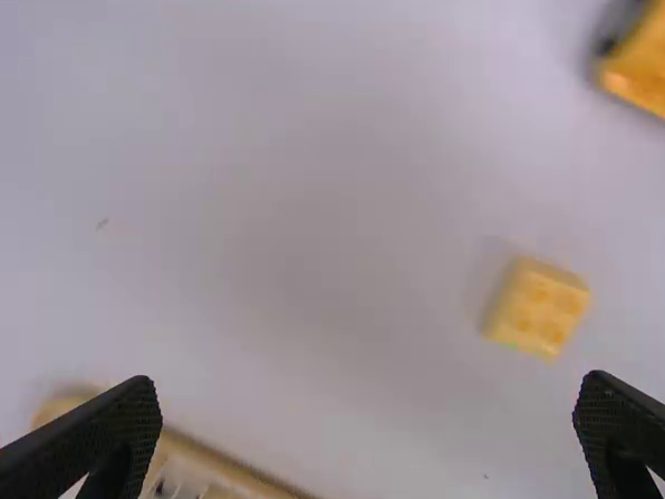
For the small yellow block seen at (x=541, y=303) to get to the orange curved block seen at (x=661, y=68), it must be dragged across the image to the right.
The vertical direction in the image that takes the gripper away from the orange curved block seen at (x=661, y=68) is down.
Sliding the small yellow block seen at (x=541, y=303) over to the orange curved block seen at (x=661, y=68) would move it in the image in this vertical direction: up.
